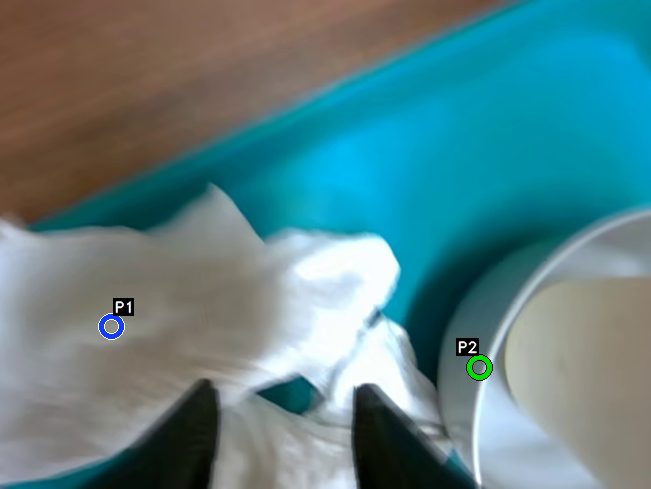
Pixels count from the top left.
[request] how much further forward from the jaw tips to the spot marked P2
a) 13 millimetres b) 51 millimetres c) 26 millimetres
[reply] c)
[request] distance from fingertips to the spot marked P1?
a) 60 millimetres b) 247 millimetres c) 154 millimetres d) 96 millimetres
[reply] a)
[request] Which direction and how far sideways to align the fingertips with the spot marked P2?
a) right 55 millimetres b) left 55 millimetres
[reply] a)
